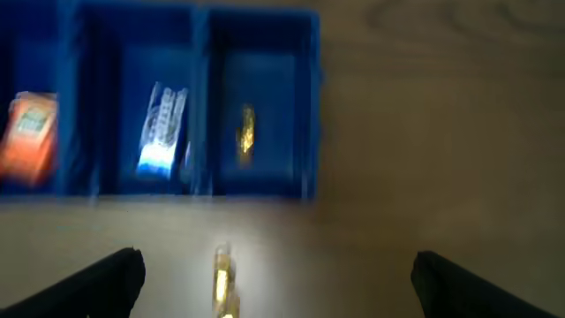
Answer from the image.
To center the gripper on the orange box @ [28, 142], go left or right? Left
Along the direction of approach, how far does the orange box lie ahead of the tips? 0.141 m
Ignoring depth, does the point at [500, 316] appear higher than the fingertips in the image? No
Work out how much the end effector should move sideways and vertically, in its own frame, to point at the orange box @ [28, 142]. 0.213 m to the left; 0.025 m down
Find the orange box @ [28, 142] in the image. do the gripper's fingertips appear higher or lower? Lower
